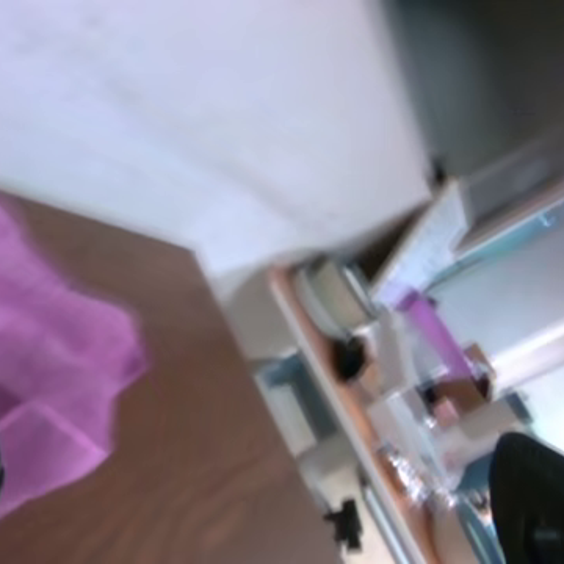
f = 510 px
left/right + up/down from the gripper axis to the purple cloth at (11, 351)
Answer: 14.9 cm to the left; 10.7 cm down
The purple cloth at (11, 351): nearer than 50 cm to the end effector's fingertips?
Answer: Yes
